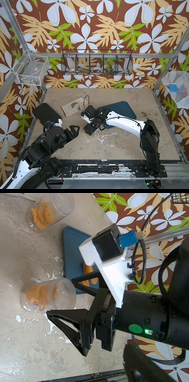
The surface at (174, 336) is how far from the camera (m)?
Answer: 0.178 m
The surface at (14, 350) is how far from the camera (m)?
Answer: 0.261 m
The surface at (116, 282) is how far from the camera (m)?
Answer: 0.180 m
